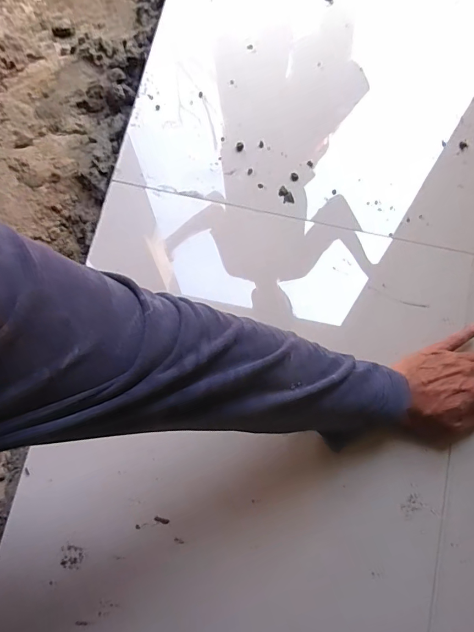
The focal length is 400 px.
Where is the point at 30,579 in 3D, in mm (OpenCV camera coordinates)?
(-224, 290, 389)

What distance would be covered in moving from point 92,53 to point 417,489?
2.521ft

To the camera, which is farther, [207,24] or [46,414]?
[207,24]

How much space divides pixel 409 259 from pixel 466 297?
0.088 m

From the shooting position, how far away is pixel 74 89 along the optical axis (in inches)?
27.50

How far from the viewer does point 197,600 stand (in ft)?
1.240

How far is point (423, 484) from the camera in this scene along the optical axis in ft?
1.382

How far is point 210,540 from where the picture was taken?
0.404 m

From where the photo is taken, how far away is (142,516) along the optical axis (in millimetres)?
412

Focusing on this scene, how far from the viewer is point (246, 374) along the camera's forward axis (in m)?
0.275

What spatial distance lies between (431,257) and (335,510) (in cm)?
35.0

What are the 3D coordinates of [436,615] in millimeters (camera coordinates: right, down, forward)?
(221, 335, 364)

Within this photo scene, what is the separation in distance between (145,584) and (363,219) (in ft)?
1.704

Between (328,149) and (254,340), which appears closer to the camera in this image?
(254,340)

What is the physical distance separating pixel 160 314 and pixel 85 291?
0.154 ft

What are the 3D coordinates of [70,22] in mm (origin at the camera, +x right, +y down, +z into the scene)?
(-259, -431, 789)

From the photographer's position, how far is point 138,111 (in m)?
0.639

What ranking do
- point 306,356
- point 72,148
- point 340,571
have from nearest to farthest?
1. point 306,356
2. point 340,571
3. point 72,148

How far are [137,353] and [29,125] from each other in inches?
23.16

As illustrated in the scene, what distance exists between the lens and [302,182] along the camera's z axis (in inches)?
23.34

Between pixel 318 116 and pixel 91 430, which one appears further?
pixel 318 116

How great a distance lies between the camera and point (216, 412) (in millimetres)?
279

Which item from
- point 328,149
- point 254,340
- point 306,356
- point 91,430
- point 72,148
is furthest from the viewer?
point 72,148
